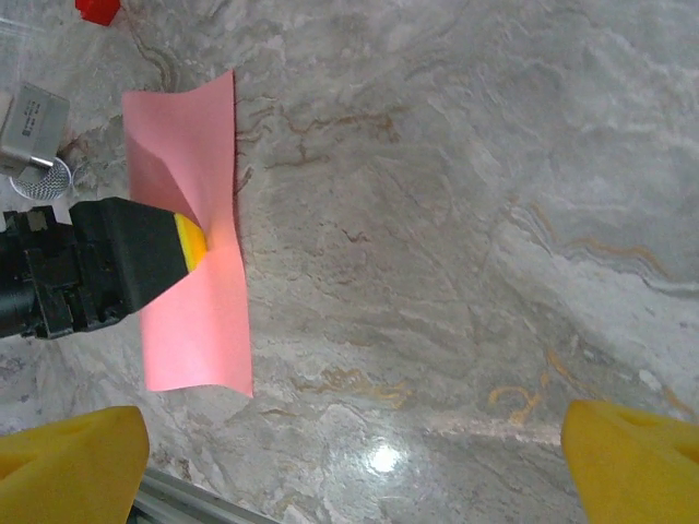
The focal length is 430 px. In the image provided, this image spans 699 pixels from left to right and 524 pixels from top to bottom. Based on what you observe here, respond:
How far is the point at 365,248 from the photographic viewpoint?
0.604 ft

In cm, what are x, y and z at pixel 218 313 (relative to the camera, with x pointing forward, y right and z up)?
(27.3, -8.4, -3.3)

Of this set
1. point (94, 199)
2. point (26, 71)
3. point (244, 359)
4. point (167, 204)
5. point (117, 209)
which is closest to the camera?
point (117, 209)

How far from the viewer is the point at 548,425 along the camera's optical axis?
0.14 metres

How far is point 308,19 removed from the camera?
0.639 ft

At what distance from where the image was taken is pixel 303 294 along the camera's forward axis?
0.704 feet

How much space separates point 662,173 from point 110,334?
17.77 inches

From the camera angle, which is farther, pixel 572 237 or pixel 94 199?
pixel 94 199

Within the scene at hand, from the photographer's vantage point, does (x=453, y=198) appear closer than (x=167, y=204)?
Yes

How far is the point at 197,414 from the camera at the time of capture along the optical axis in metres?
0.31

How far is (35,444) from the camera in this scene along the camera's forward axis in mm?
74

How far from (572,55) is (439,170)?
0.05 m

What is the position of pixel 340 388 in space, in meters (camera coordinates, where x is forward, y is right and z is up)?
(0.202, -0.005, -0.060)

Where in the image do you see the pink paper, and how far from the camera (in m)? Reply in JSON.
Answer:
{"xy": [197, 326], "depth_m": 0.292}

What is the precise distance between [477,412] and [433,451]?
2.9cm

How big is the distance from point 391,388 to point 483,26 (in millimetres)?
140

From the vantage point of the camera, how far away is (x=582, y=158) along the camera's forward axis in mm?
124

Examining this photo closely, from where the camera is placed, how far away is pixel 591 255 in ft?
0.41
